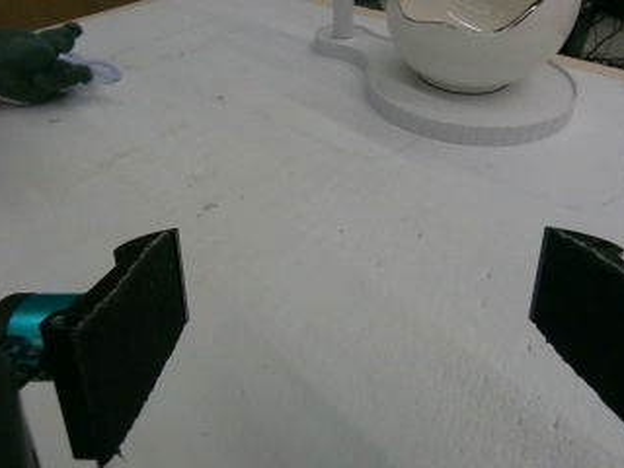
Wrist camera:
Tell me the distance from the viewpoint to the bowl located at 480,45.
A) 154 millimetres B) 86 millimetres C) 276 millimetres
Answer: C)
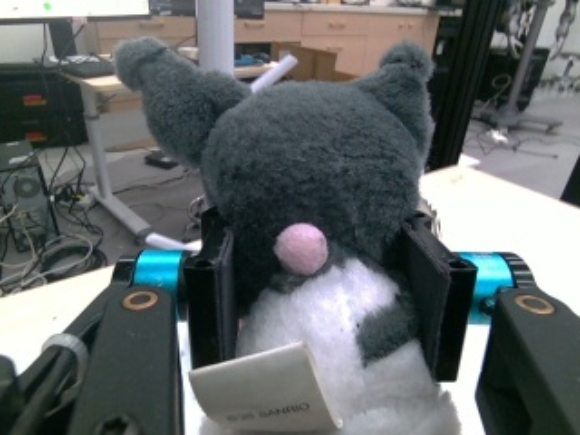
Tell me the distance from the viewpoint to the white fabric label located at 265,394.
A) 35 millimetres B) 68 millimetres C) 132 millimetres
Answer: B)
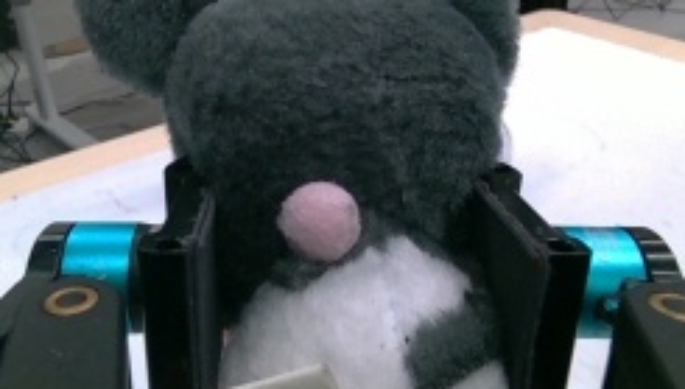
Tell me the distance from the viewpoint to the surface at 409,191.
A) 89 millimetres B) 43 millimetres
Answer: A)
